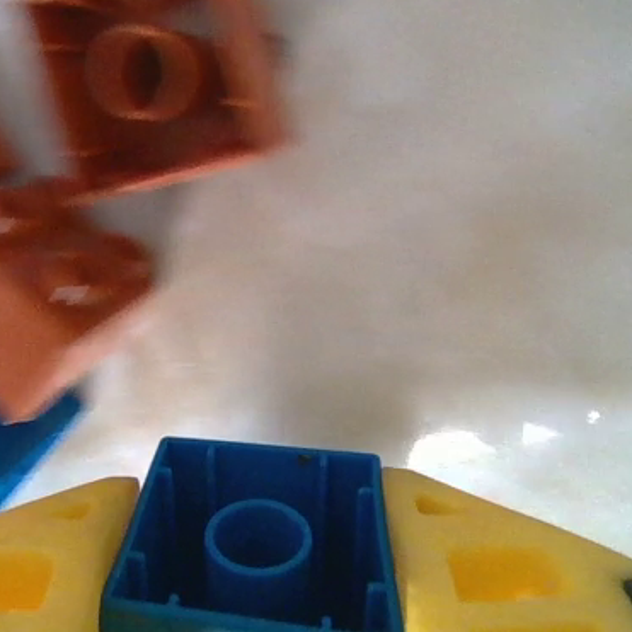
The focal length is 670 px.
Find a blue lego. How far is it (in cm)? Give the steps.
Pixel: (239, 574)
Edges: (121, 548), (389, 548)
Span in pixels = 389 − 121 = 268 px
True span ≈ 2.8 cm
Distance = focal length × true span / span in pixels = 670 × 2.8 / 268 = 7.0 cm
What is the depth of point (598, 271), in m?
0.10
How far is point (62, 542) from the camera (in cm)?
7.1
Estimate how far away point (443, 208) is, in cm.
10.8
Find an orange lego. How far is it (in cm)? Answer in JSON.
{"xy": [155, 55], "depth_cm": 10.1}
